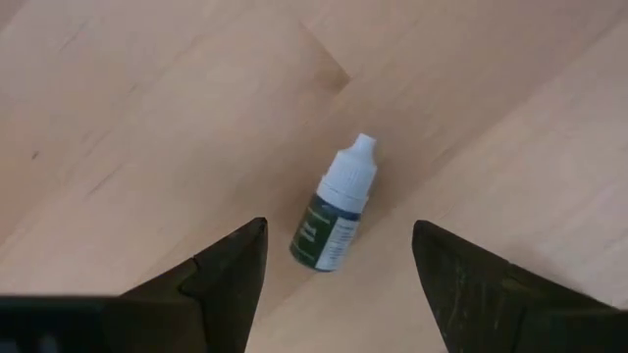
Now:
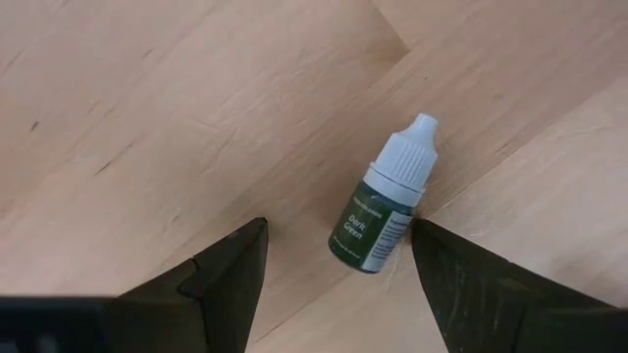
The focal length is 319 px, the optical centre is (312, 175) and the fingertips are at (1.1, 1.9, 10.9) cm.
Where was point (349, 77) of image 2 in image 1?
[303, 102]
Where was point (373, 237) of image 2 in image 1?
[323, 241]
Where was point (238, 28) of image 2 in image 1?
[211, 64]
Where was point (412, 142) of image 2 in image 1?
[354, 158]
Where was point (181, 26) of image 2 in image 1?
[163, 63]
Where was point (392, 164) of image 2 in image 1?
[338, 177]
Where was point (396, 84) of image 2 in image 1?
[343, 107]
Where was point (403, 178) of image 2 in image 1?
[348, 190]
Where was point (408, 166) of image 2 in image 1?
[351, 177]
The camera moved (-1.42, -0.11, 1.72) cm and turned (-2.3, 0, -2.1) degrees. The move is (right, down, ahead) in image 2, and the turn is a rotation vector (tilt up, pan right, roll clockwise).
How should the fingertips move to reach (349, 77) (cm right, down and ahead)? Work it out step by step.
Match in image 1: (303, 102)
Lens distortion: small
Without the rotation = (303, 102) rotated by (2.3, 0, 2.1) degrees = (306, 88)
Parallax in x = 306 - 349 = -43 px
Pixels from centre = 306 - 312 = -6 px
Depth = (focal length * move right - pixels from centre * move ahead) / parallax = (319 * (-1.42) - (-6) * 1.72) / (-43) = (-452.98 - (-10.32)) / (-43) = -442.66 / (-43) = 10.3 cm
Right of the camera = (x - centre x) * depth / focal length = (349 - 312) * 10.3 / 319 = 1.2 cm
Down from the camera = (y - centre y) * depth / focal length = (77 - 175) * 10.3 / 319 = -3.2 cm
From the fingertips = (right, down, depth) - fingertips = (1.2, -3.2, 10.3) - (1.1, 1.9, 10.9) = (0.1, -5.1, -0.6) cm
Between the fingers? no
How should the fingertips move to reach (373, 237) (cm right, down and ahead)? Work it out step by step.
Match in image 1: (323, 241)
Lens distortion: small
Without the rotation = (323, 241) rotated by (2.3, 0, 2.1) degrees = (321, 228)
Parallax in x = 321 - 373 = -52 px
Pixels from centre = 321 - 312 = 9 px
Depth = (focal length * move right - pixels from centre * move ahead) / parallax = (319 * (-1.42) - 9 * 1.72) / (-52) = (-452.98 - 15.48) / (-52) = -468.46 / (-52) = 9.0 cm
Right of the camera = (x - centre x) * depth / focal length = (373 - 312) * 9.0 / 319 = 1.7 cm
Down from the camera = (y - centre y) * depth / focal length = (237 - 175) * 9.0 / 319 = 1.7 cm
From the fingertips = (right, down, depth) - fingertips = (1.7, 1.7, 9.0) - (1.1, 1.9, 10.9) = (0.6, -0.2, -1.9) cm
Between the fingers? yes
